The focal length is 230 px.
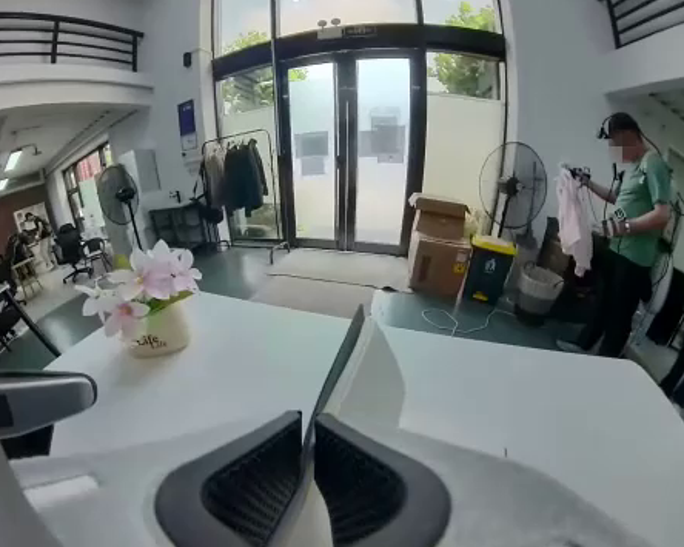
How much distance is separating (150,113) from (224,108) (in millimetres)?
1206

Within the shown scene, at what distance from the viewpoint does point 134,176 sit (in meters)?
2.444

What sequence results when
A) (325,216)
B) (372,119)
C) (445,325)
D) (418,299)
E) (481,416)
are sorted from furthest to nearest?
(325,216), (372,119), (418,299), (445,325), (481,416)

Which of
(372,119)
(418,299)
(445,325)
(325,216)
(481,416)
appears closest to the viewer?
(481,416)

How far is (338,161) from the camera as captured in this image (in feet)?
8.621

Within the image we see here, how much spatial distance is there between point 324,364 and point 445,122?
9.329 ft

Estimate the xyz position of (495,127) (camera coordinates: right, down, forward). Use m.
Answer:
(1.661, -1.577, 2.134)

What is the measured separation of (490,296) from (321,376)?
7.030 feet

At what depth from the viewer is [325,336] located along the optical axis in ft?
1.242

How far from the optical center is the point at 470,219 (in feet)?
7.740

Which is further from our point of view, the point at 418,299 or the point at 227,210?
the point at 227,210

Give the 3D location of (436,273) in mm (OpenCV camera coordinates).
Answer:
(847, -9, 2053)

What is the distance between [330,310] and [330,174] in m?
1.718

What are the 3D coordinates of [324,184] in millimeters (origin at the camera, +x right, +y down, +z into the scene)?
(-200, -1089, 2772)

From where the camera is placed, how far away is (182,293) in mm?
293

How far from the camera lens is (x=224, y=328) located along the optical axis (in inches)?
14.92

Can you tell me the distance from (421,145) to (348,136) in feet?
2.616

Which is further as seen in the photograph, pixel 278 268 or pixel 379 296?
pixel 278 268

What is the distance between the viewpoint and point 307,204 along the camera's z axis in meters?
2.907

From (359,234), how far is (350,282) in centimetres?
89.3

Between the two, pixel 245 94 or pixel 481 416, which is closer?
pixel 481 416

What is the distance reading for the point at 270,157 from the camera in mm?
2544

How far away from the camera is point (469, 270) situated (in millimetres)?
1962
